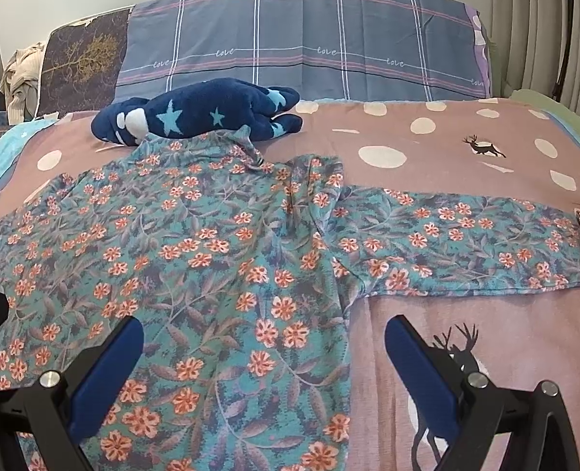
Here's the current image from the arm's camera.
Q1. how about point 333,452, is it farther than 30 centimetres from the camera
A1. nope

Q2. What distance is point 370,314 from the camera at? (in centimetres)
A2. 20.7 centimetres or so.

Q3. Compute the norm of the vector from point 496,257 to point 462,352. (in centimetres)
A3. Close to 10.7 centimetres.

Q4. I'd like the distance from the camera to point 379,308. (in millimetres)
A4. About 211 millimetres.

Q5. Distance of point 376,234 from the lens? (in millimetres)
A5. It's 269 millimetres away.

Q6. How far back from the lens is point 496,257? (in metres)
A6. Somewhere near 0.230 metres.

